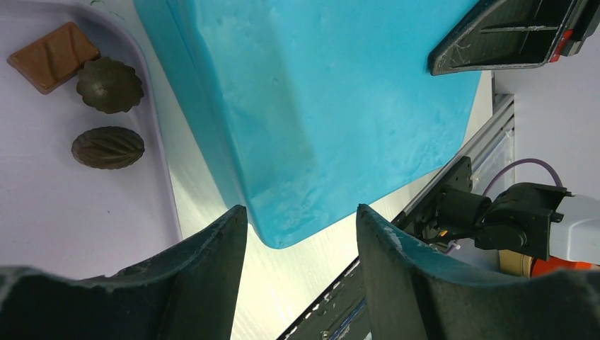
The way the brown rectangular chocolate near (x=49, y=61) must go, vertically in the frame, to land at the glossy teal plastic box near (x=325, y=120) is down.
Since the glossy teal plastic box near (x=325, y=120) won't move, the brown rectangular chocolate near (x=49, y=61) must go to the right in the image to meet it.
